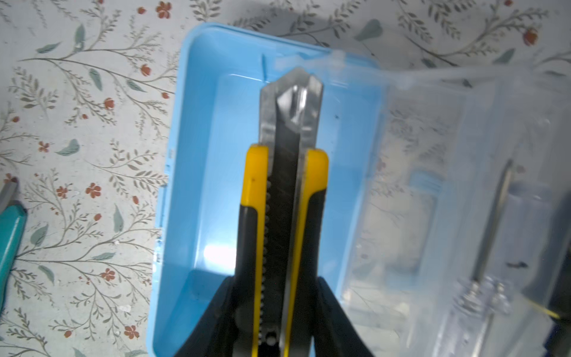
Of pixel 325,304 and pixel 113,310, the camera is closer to pixel 325,304.
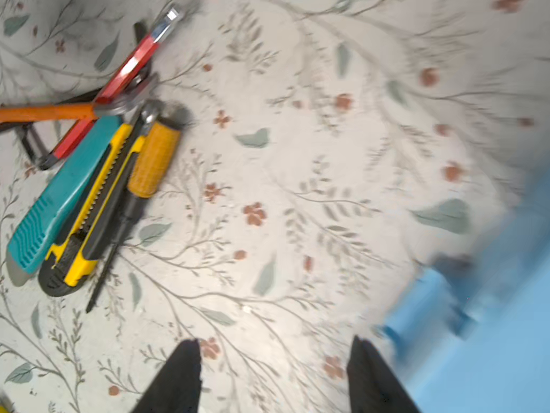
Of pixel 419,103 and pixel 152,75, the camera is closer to pixel 419,103.
